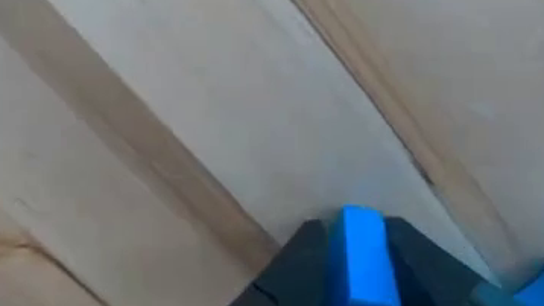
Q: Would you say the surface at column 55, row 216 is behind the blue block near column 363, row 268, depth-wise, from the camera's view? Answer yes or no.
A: yes
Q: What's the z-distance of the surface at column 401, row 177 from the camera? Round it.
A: 4 inches
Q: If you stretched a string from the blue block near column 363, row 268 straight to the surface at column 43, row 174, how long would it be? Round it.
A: 3 inches
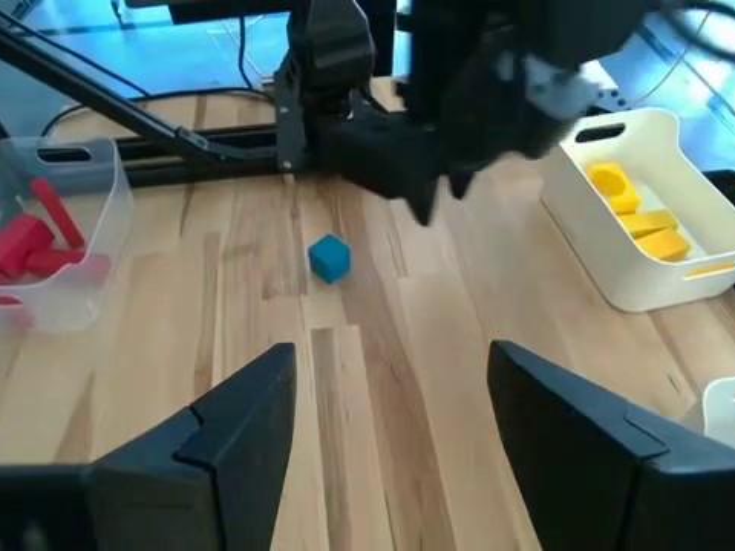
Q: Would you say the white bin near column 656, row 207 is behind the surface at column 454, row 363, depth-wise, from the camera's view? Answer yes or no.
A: yes
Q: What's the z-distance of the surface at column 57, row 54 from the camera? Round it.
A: 18 inches
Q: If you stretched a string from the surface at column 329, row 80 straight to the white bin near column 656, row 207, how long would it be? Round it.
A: 15 inches
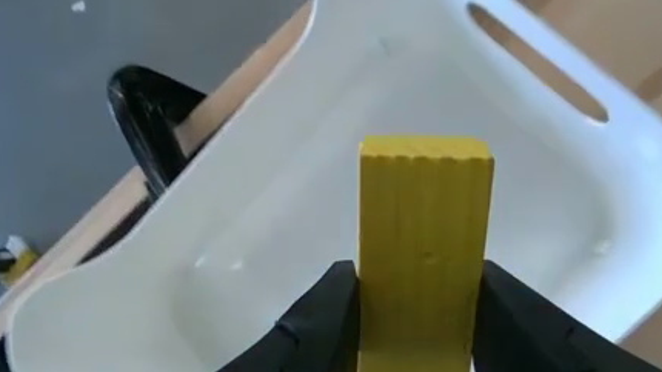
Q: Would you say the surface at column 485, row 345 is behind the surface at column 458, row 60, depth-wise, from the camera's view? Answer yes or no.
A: no
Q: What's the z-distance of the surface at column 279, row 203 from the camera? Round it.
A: 9 inches
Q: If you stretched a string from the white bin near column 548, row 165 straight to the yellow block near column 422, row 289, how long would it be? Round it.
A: 5 inches
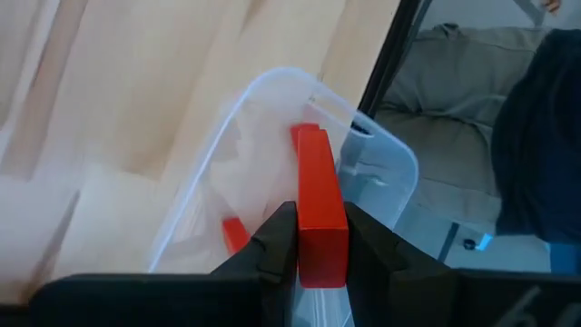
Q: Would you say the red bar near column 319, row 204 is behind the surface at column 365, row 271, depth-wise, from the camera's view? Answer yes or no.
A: yes
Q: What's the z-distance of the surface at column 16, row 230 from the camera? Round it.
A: 7 inches
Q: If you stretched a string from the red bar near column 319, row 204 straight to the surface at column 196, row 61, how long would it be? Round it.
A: 6 inches
